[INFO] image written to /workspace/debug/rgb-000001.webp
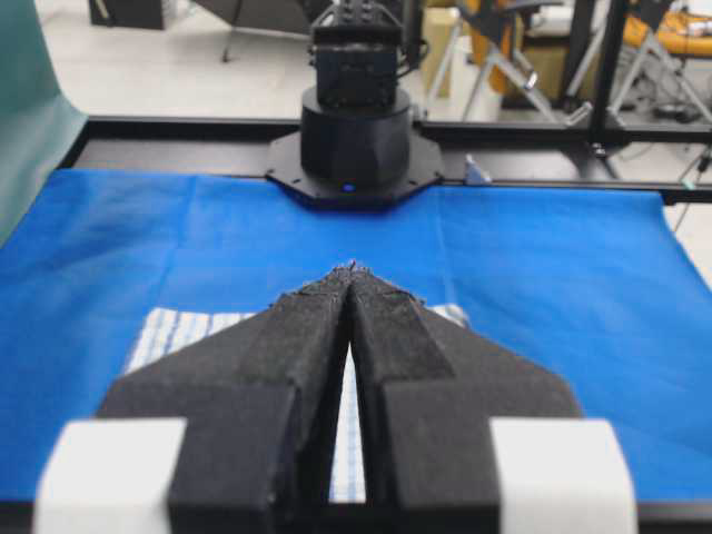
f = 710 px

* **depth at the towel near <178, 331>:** 145 mm
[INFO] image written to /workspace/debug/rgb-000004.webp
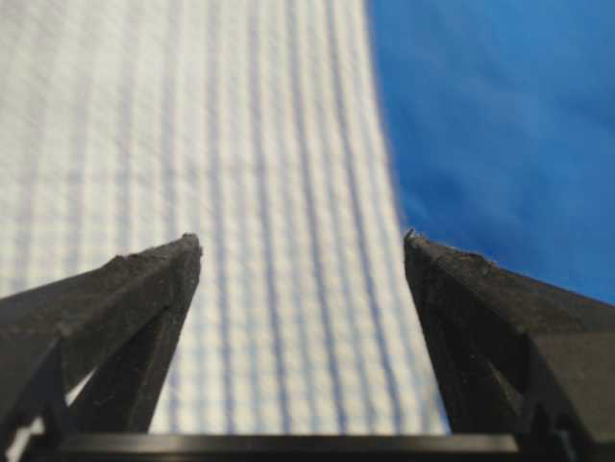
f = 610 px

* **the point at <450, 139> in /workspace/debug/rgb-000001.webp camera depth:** 881 mm
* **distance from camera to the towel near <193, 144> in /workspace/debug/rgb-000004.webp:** 388 mm
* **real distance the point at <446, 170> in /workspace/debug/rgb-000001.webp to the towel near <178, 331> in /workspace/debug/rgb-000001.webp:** 683 mm
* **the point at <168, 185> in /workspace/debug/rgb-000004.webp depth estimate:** 373 mm
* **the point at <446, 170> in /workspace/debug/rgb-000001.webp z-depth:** 802 mm
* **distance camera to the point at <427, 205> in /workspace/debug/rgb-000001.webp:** 738 mm
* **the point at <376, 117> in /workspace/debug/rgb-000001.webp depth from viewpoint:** 703 mm
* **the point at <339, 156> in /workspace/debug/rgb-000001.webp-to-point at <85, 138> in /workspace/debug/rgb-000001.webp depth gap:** 153 mm
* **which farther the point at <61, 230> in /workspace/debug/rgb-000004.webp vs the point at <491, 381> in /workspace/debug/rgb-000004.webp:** the point at <61, 230> in /workspace/debug/rgb-000004.webp
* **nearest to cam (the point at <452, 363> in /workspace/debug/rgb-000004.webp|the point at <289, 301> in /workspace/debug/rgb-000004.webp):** the point at <452, 363> in /workspace/debug/rgb-000004.webp
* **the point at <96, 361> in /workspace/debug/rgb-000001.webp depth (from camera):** 109 mm
